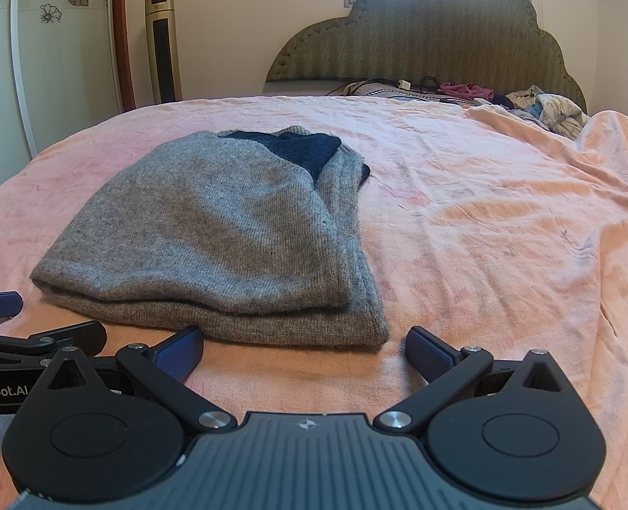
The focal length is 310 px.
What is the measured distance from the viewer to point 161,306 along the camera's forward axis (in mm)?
143

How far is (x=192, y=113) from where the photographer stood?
581mm

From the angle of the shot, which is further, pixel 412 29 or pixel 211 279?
pixel 412 29

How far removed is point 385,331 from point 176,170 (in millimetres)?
186

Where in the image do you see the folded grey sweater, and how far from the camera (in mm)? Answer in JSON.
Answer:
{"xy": [211, 237], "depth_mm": 175}

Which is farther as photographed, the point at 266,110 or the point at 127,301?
the point at 266,110

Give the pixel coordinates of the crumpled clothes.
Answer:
(553, 105)

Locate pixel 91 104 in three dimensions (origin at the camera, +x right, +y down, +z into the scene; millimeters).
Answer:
(-1000, -684, 989)

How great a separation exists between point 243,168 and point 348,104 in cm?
49.9

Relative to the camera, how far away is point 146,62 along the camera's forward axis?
115.7cm

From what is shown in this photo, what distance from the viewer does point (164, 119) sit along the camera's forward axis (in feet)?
1.872

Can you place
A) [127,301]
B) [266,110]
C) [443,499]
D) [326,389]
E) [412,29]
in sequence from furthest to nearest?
[412,29]
[266,110]
[127,301]
[326,389]
[443,499]

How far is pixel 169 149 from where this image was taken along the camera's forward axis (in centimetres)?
24.1

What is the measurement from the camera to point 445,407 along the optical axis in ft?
0.208

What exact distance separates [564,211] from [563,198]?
41 millimetres

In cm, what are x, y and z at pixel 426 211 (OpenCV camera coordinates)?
(9.1, -3.5, 23.6)

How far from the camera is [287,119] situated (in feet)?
1.629

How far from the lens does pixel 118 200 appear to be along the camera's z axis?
18.5 cm

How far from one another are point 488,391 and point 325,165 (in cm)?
19.5
